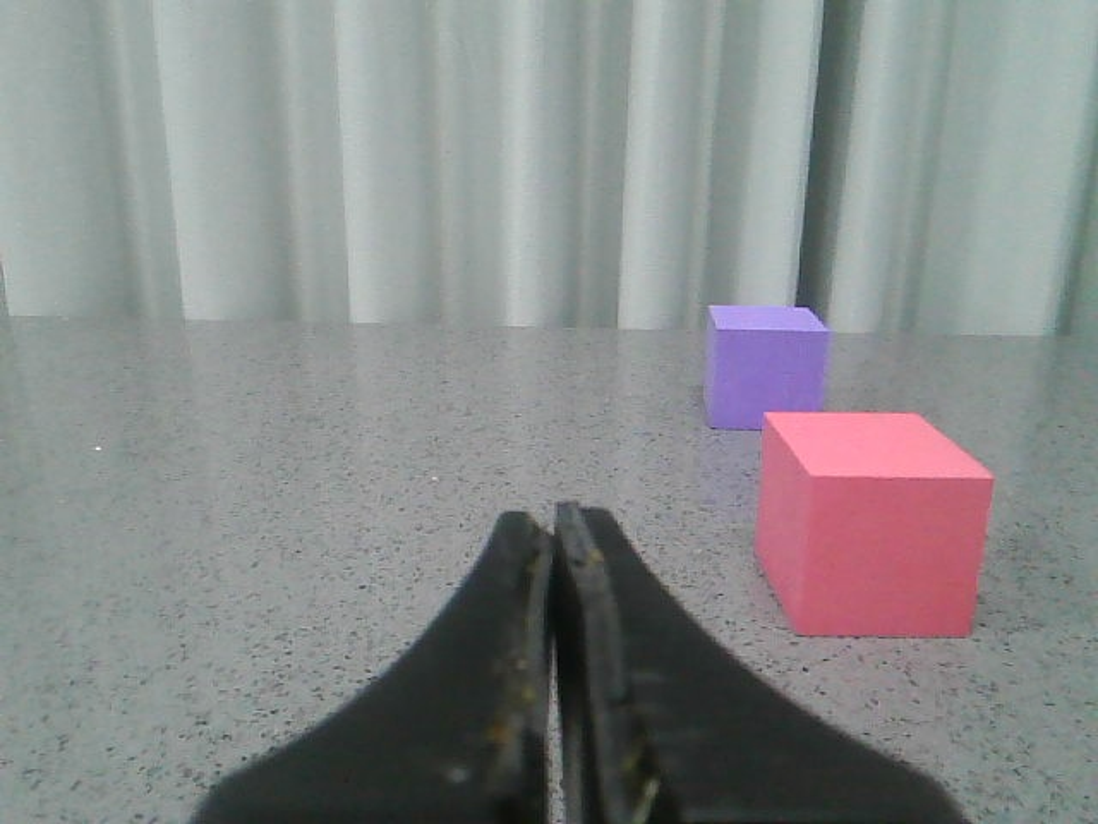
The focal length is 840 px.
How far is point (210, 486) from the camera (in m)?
0.41
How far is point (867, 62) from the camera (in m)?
0.65
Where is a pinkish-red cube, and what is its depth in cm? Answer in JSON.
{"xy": [875, 505], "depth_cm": 27.8}
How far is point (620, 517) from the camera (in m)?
0.38
